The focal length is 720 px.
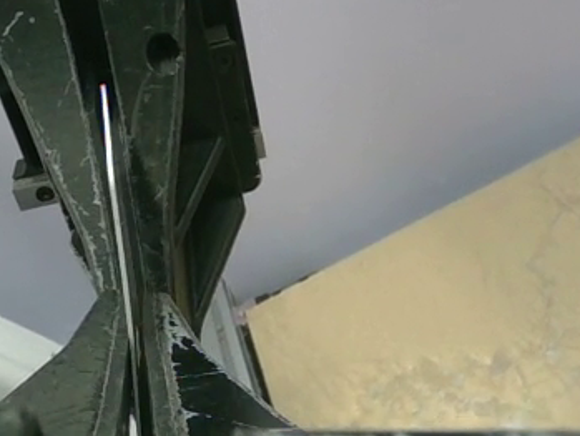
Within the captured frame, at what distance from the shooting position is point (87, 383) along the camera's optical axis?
89mm

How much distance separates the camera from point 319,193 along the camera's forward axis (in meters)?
0.708

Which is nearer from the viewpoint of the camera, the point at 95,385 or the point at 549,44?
the point at 95,385

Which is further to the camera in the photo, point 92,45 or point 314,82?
point 314,82

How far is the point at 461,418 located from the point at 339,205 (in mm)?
253

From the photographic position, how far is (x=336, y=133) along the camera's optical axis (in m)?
0.680

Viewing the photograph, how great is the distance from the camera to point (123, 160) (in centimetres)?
16.1

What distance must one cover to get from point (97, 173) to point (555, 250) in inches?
20.09

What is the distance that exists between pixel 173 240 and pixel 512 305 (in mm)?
457

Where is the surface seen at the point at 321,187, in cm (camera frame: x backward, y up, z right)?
(-70.5, 3.0, 2.6)

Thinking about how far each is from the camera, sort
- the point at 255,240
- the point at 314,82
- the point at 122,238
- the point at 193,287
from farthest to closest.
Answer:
1. the point at 255,240
2. the point at 314,82
3. the point at 193,287
4. the point at 122,238

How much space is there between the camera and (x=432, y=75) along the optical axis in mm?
675

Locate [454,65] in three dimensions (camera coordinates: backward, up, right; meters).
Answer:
(-0.675, 0.136, 0.142)

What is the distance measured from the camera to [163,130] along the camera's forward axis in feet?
0.534

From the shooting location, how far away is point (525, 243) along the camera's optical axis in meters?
0.623

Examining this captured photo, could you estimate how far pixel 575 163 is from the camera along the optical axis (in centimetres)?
67.1

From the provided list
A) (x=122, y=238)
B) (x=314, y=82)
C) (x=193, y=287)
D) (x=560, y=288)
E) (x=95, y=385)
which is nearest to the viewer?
(x=95, y=385)

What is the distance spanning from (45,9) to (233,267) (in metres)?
0.582

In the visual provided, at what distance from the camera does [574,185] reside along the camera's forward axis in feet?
2.143

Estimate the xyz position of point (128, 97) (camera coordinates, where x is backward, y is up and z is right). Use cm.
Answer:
(-16.3, 2.8, -3.7)

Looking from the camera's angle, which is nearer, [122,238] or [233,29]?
[122,238]

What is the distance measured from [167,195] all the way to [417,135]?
56.3 cm

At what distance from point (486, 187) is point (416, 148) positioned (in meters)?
0.070
